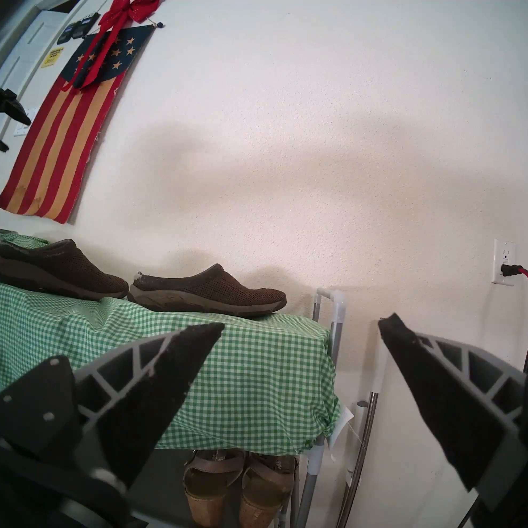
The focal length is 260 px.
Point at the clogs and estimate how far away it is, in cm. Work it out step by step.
Location: (208, 291)
Edges: (132, 283), (285, 295)
Size in the image = sqrt((285 - 132)^2 + (295 - 283)^2) = 153 px
Real size: about 25.2 cm
Depth = focal length * real size / size in the image = 260 * 25.2 / 153 = 42.8 cm
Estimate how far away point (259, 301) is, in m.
0.434
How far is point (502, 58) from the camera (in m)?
0.693
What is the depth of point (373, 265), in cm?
60.0
